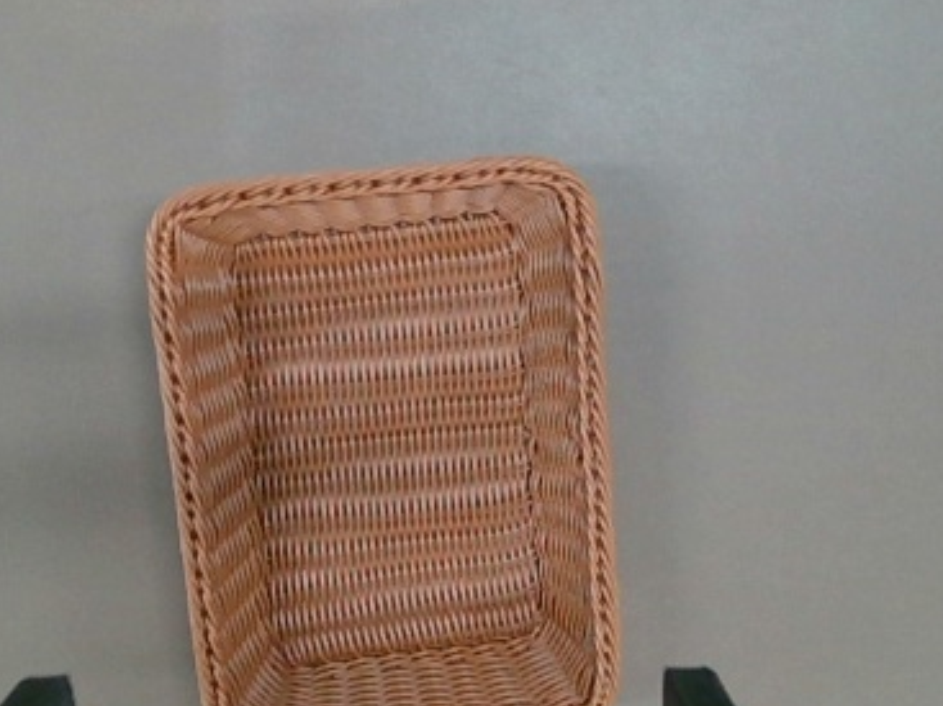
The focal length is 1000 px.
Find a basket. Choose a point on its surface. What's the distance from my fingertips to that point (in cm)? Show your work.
Where the fingertips would meet: at (372, 689), depth ≈ 16.4 cm
Basket: at (376, 337), depth ≈ 60.0 cm
Forward = object depth − fingertip depth = 60.0 − 16.4 = 43.6 cm
Right of the fingertips ≈ -2.6 cm
Down from the fingertips ≈ -5.4 cm
Straight-line distance = √(forward² + right² + down²) = √(43.6² + (-2.6)² + (-5.4)²) = 44.0 cm
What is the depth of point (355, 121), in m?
0.582
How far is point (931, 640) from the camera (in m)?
0.639
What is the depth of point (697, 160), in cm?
58.9
